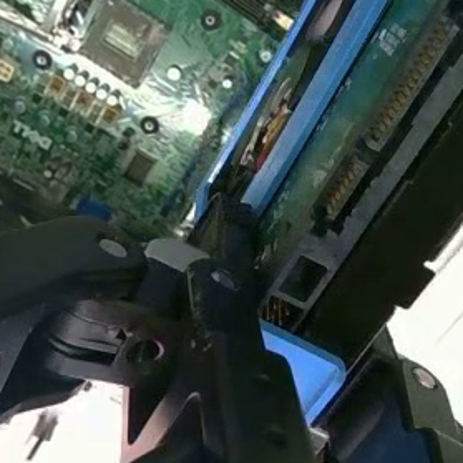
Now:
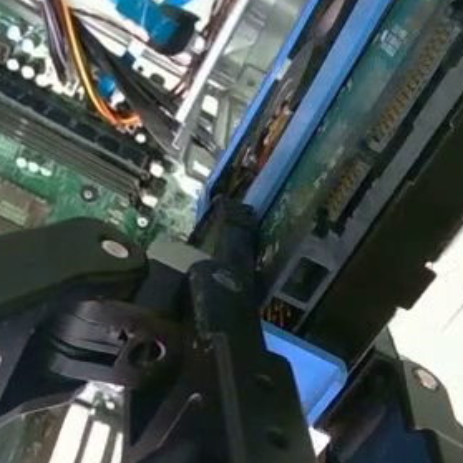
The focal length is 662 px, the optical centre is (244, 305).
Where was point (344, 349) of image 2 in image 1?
moved
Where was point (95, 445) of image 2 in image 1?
hidden
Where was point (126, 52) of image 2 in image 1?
out of view
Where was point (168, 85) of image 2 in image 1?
out of view
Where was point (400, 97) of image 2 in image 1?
moved
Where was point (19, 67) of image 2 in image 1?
out of view
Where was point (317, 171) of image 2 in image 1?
moved
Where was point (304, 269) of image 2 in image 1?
moved
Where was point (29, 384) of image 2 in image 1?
on the gripper
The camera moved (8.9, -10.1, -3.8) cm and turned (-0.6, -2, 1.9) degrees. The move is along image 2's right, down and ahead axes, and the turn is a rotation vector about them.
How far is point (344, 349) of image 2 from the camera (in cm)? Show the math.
In image 1: it moved, so can't triangulate
Estimated depth ≈ 12.8 cm
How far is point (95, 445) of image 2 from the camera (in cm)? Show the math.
In image 1: hidden, so can't triangulate
Estimated depth ≈ 48.9 cm
